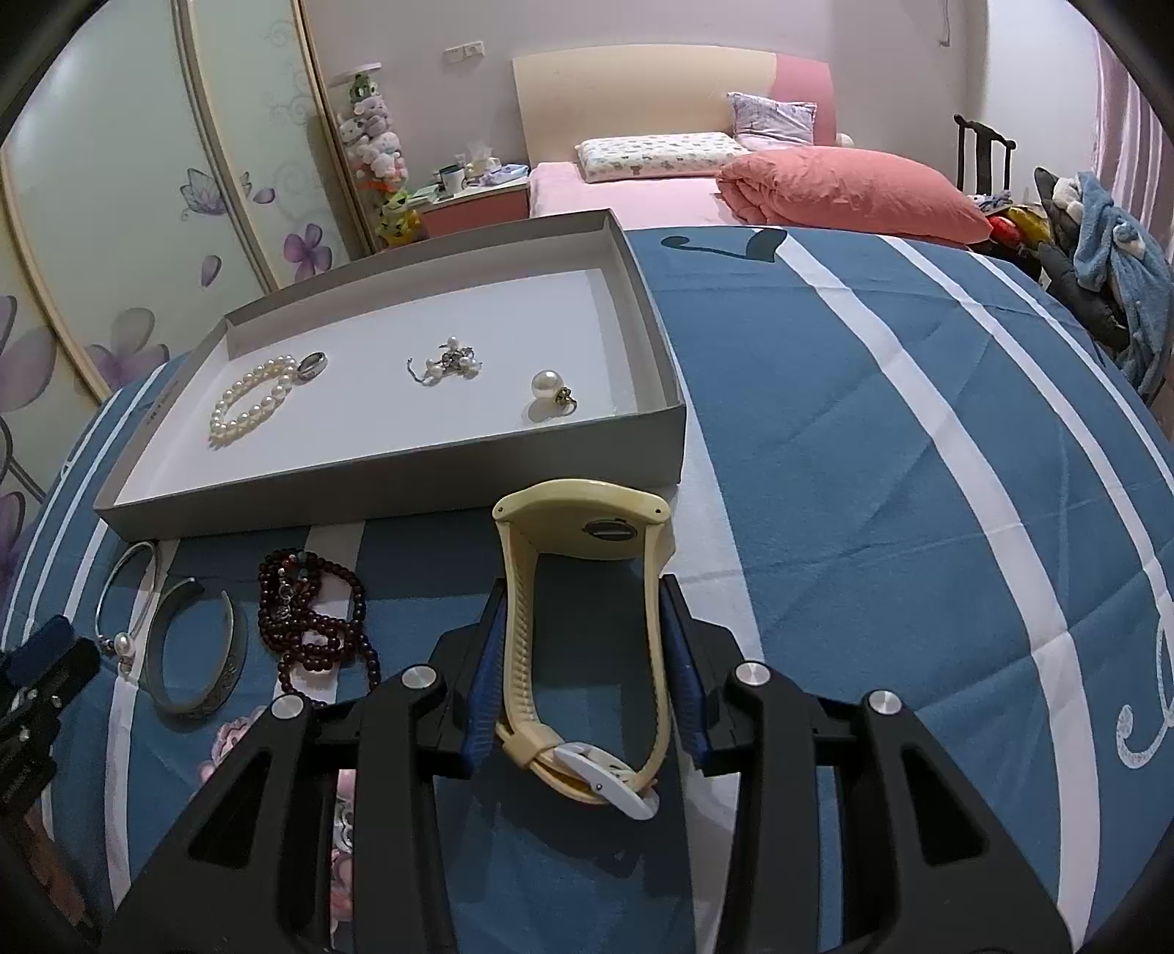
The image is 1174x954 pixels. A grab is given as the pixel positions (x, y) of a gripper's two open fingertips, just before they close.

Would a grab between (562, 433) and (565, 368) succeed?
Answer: Yes

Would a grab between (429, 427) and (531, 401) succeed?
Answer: No

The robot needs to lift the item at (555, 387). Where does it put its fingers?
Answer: [[547, 434], [558, 370]]

